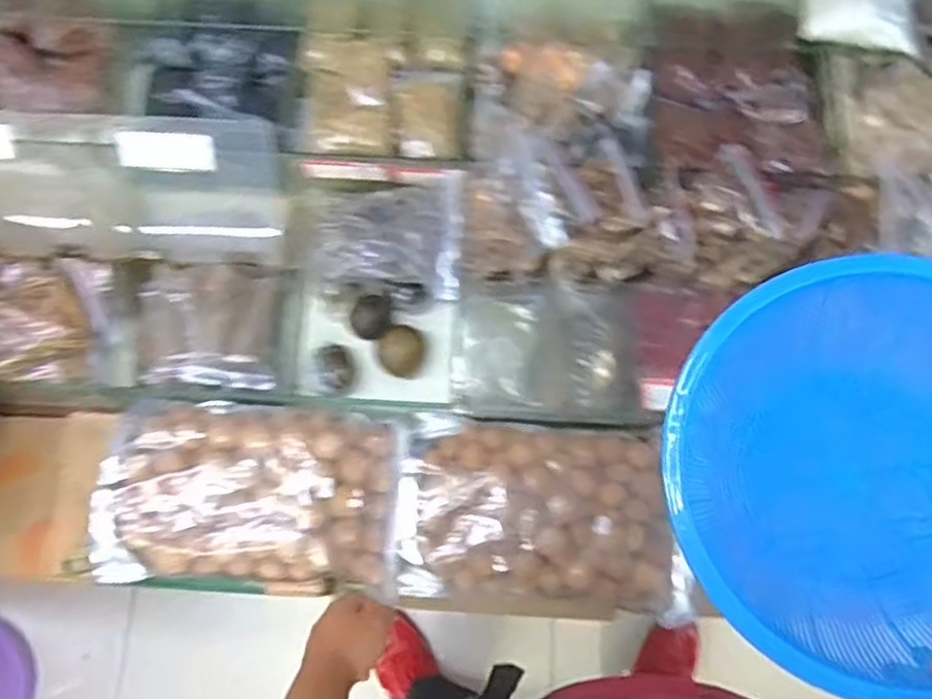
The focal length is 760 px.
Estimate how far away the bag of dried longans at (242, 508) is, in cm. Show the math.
Edge pixels: (91, 494), (393, 508)
Real size: about 31.9 cm
Size in pixels = sqrt((393 - 91)^2 + (508 - 494)^2) = 302 px
Depth = focal length * real size / size in pixels = 760 * 31.9 / 302 = 80.3 cm
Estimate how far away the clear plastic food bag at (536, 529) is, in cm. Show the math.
Edge pixels: (398, 544), (673, 544)
Real size: about 29.8 cm
Size in pixels = 673 - 398 = 275 px
Depth = focal length * real size / size in pixels = 760 * 29.8 / 275 = 82.4 cm
